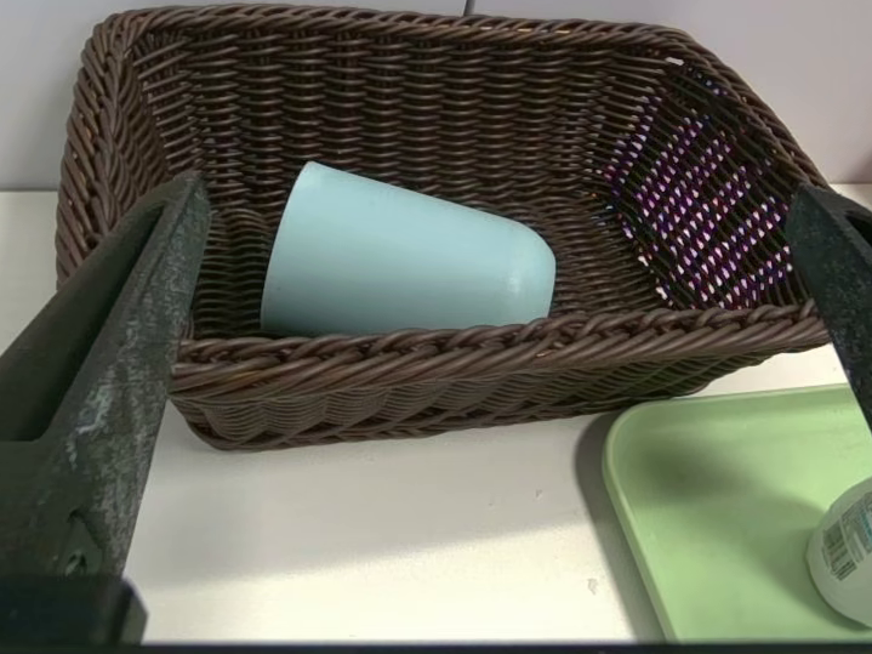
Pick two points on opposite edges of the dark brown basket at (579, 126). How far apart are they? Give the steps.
True size ≈ 18.7 cm
Edges: (435, 16), (445, 430)
Size in pixels = √((445 − 435)² + (430 − 16)²) = 414 px
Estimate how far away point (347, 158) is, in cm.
39.5
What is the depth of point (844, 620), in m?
0.292
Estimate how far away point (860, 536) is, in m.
0.277
